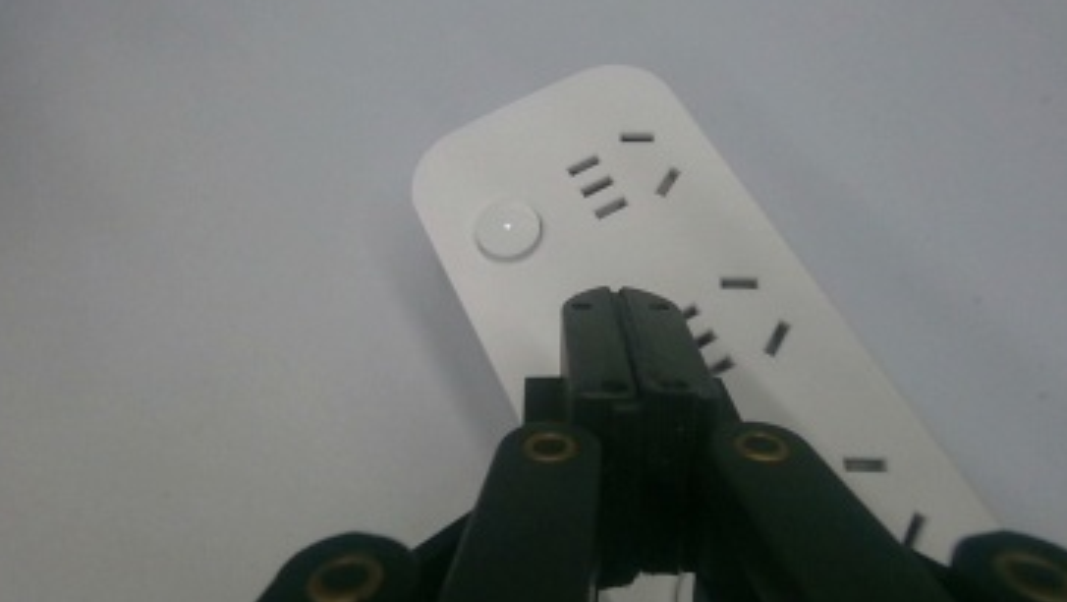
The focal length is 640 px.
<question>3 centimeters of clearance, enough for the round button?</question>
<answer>Yes</answer>
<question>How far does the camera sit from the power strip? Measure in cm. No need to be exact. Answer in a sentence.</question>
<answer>The distance from the camera to the power strip comes out to 12 centimeters.</answer>
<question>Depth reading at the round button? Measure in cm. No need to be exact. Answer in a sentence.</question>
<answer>The round button has a depth from the camera of 14 centimeters.</answer>
